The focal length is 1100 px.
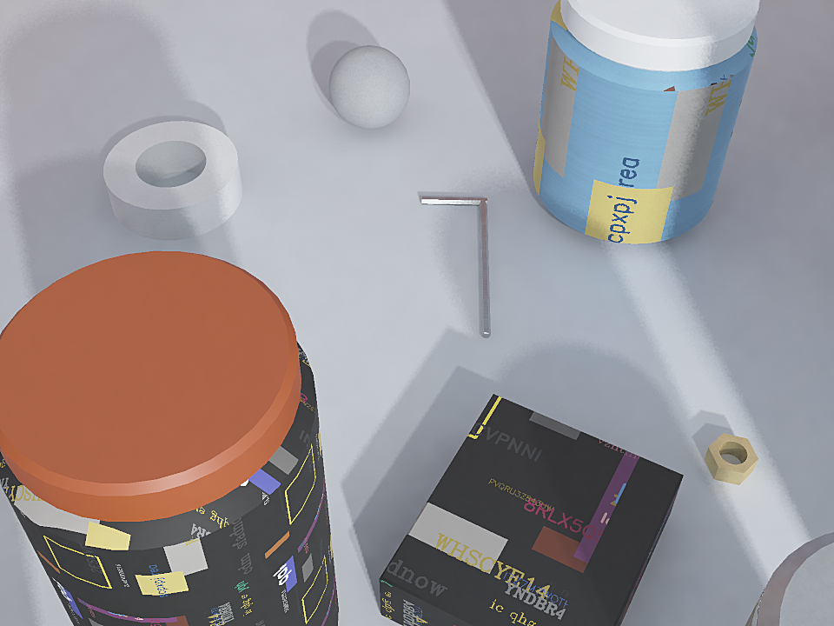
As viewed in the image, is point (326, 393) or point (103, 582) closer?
point (103, 582)

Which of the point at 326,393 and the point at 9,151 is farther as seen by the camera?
the point at 9,151

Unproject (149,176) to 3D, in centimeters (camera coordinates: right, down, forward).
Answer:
(-12.6, -6.4, 51.8)

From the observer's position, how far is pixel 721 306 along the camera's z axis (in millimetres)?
472

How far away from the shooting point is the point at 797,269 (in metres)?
0.486

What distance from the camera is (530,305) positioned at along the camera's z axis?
471 millimetres

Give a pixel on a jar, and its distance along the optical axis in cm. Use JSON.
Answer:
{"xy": [168, 447], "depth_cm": 24.8}

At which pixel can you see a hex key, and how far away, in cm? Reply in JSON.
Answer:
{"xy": [482, 249], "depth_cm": 48.8}

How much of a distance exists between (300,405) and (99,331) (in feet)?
0.172

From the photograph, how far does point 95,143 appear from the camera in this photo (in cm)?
53.9

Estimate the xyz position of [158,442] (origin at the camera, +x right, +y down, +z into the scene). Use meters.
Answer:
(-0.058, 0.029, 0.249)

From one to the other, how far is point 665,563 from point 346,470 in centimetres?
12.1

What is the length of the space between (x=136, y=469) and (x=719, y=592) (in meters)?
0.227

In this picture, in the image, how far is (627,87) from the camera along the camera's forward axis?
0.427 metres

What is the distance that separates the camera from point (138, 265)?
0.935 ft

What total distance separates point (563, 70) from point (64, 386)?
261 mm

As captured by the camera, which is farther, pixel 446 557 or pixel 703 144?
pixel 703 144

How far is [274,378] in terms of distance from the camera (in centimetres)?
26.1

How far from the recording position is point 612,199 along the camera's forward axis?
47.0 centimetres
